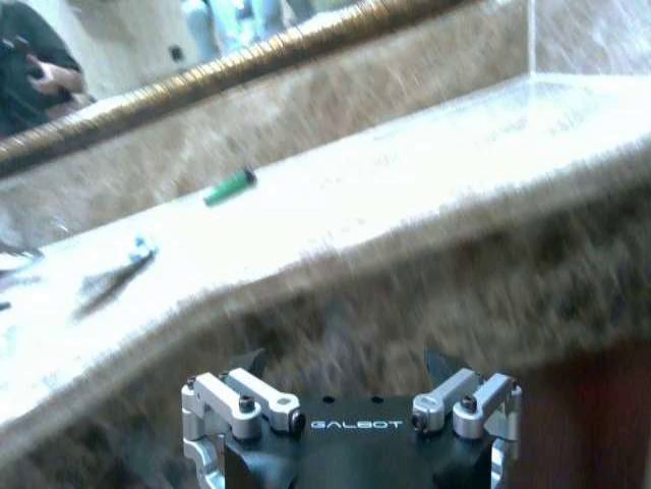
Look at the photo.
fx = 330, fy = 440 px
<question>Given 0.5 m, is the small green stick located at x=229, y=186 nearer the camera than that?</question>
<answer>no</answer>
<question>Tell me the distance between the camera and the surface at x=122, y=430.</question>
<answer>It's roughly 0.355 m from the lens.</answer>
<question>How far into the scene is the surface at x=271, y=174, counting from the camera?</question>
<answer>Its depth is about 0.640 m.</answer>
